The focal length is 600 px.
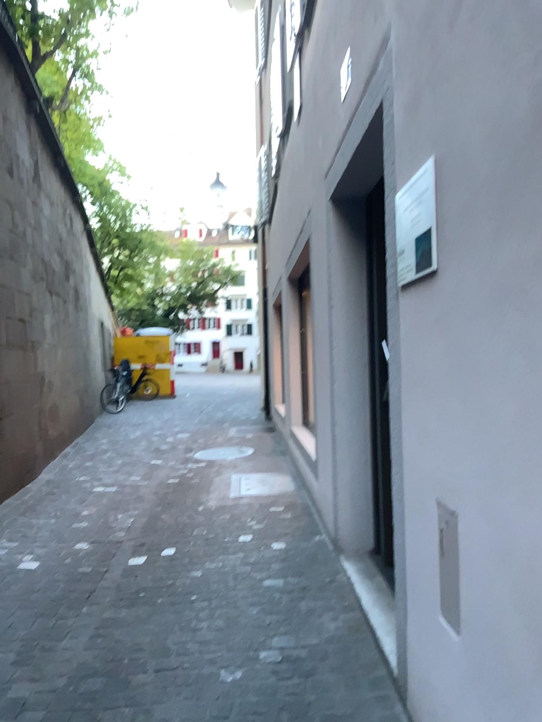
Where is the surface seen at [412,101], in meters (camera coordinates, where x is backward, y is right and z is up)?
(-1.71, 0.40, 0.71)

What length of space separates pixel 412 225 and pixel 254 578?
7.64 ft

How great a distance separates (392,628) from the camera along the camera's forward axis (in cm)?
214

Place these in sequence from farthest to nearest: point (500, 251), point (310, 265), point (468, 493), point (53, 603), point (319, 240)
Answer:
point (310, 265) > point (319, 240) > point (53, 603) > point (468, 493) > point (500, 251)

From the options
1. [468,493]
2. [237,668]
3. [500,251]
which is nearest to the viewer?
[500,251]

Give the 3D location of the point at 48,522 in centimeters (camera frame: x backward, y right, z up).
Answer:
(-460, -169, -129)

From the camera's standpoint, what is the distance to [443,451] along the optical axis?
5.01ft

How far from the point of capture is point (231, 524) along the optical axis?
4.40 meters

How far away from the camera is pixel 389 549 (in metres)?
2.90

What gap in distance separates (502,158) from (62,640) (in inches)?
107

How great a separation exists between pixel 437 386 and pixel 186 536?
3061 millimetres

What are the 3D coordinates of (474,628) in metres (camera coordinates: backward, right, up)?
(-1.33, 0.45, -0.61)

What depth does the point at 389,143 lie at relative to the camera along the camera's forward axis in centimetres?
195

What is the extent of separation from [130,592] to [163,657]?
0.77 m

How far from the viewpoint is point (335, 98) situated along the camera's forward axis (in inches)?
116

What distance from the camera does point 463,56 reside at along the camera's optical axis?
133cm

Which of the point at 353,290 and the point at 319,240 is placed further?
the point at 319,240

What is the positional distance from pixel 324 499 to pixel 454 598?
2552 mm

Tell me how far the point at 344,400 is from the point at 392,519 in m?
1.57

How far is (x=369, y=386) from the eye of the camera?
3.41 m

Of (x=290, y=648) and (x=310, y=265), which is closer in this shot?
(x=290, y=648)

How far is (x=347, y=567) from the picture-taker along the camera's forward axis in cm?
342

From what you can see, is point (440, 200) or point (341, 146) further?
point (341, 146)
